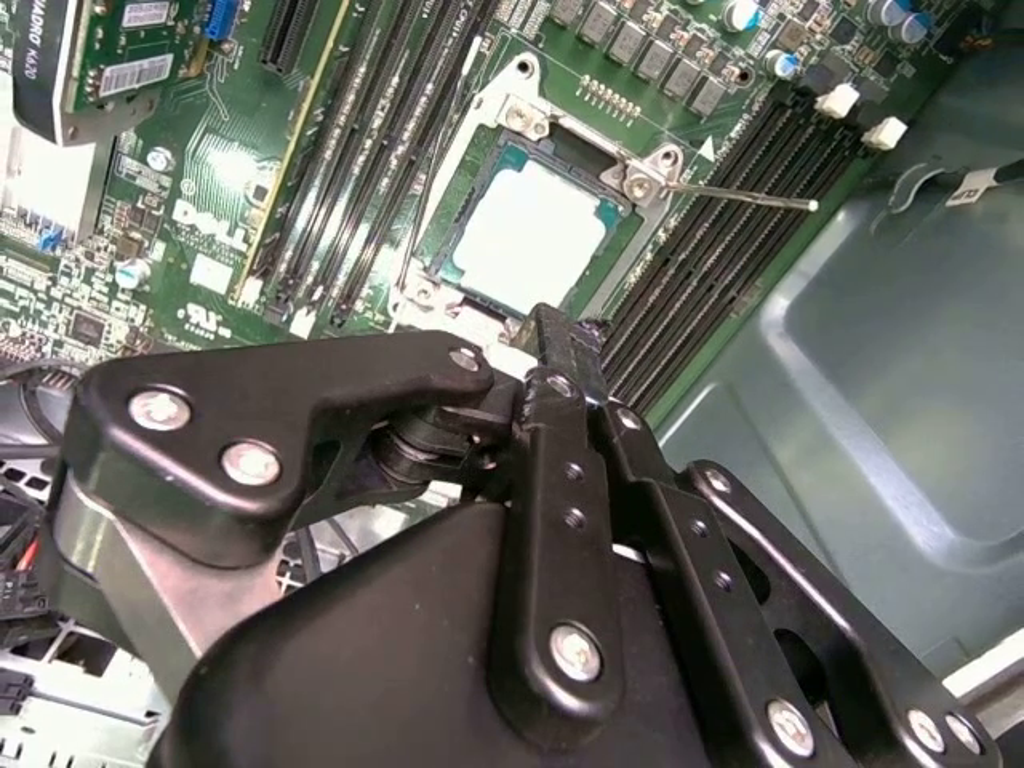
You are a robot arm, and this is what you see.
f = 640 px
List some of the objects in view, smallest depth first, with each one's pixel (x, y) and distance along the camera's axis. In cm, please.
white plastic connector: [840, 101], 18.5 cm
blue capacitor: [914, 29], 18.5 cm
green computer motherboard: [290, 170], 18.8 cm
blue capacitor: [781, 64], 19.0 cm
white plastic connector: [888, 133], 19.1 cm
black memory slot: [436, 53], 19.3 cm
black memory slot: [352, 106], 19.9 cm
black memory slot: [738, 162], 21.1 cm
black memory slot: [704, 237], 22.4 cm
black memory slot: [765, 232], 22.4 cm
black cable: [306, 544], 24.7 cm
black cable: [29, 397], 25.5 cm

